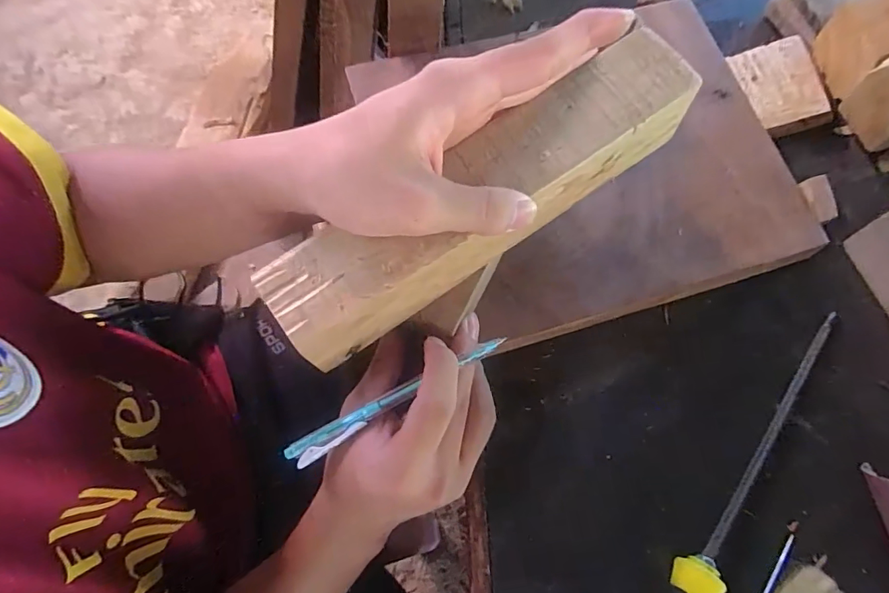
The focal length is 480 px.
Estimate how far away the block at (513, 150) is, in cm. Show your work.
Opposite edges: (283, 326), (686, 62)
Physical size across the view ~ 25.1 cm
Size in pixels = sqrt((686 - 283)**2 + (326 - 62)**2) = 482 px
Distance = focal length * physical size / size in pixels = 480 * 25.1 / 482 = 25.0 cm
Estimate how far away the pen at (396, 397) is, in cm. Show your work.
Opposite edges: (290, 460), (494, 338)
Physical size across the view ~ 13.0 cm
Size in pixels = sqrt((494 - 290)**2 + (460 - 338)**2) = 238 px
Distance = focal length * physical size / size in pixels = 480 * 13.0 / 238 = 26.2 cm
